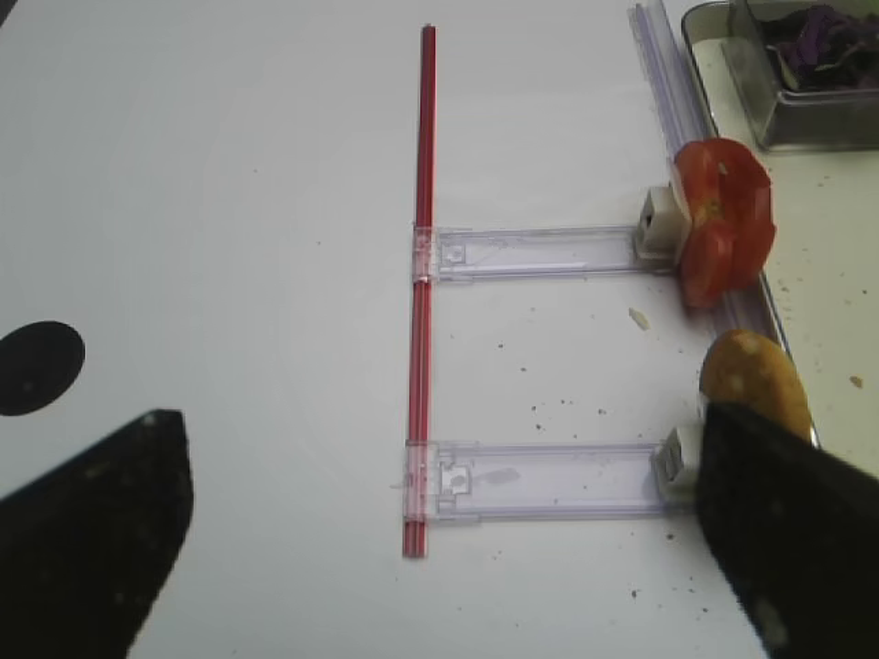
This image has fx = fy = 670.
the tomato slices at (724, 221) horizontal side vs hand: Right.
